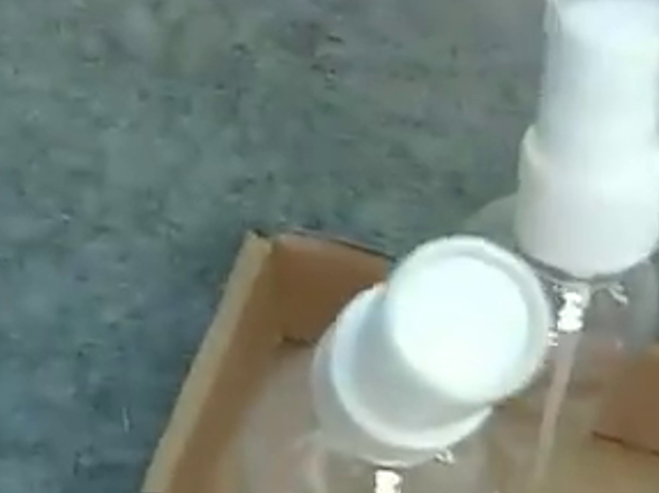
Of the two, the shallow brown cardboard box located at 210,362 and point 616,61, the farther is the shallow brown cardboard box located at 210,362.
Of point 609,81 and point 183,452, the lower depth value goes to point 609,81.
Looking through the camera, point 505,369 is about 0.111 meters away.
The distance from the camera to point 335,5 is 0.353 meters.
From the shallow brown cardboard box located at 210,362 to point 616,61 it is 0.112 meters.
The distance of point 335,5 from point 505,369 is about 0.260 meters.
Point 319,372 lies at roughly 0.137 meters from the camera.
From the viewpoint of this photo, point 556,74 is 0.153 meters away.
